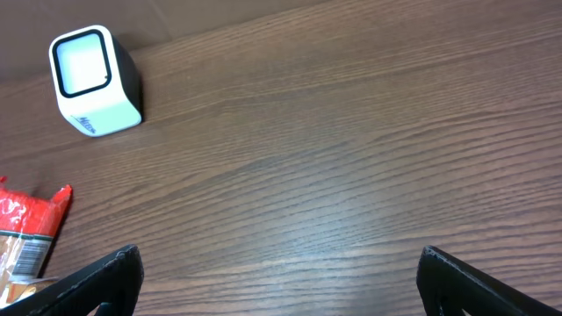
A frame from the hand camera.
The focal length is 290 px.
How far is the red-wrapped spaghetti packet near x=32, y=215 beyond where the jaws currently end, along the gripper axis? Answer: around 20.1 centimetres
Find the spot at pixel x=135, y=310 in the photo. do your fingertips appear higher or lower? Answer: higher
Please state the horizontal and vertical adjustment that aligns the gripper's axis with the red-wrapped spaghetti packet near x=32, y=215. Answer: 29.3 centimetres to the left, then 13.1 centimetres down
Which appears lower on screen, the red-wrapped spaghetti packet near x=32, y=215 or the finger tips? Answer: the finger tips
